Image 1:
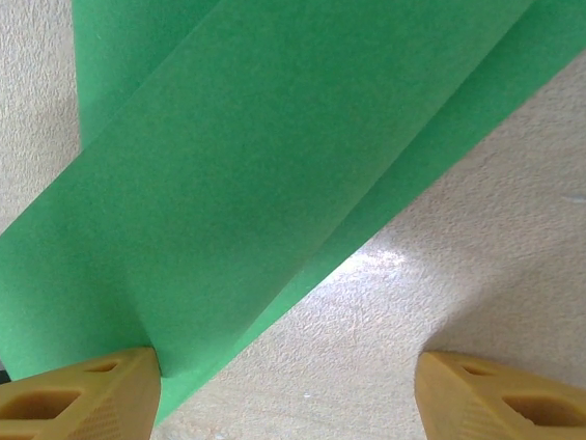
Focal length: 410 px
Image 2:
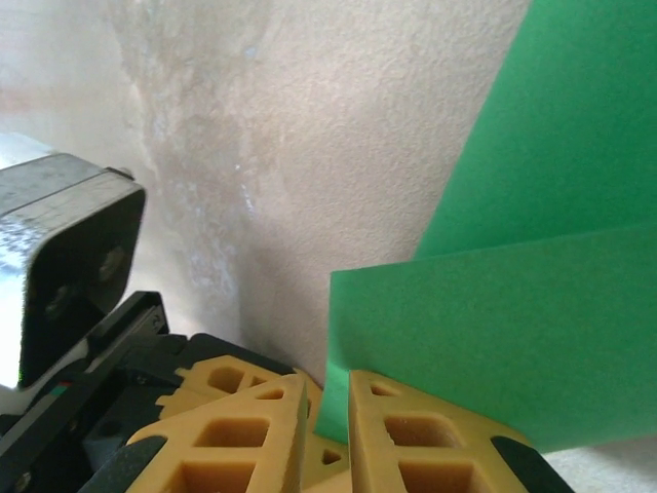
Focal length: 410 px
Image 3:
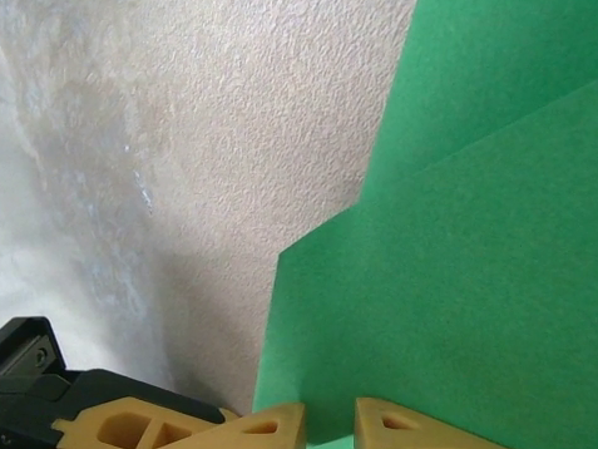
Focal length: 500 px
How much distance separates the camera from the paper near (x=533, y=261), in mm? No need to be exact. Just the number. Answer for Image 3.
60
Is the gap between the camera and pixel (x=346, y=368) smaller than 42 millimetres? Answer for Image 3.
no
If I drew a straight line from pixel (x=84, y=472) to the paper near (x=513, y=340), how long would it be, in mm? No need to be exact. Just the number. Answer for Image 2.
115
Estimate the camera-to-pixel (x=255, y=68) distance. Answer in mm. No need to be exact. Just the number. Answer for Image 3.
88
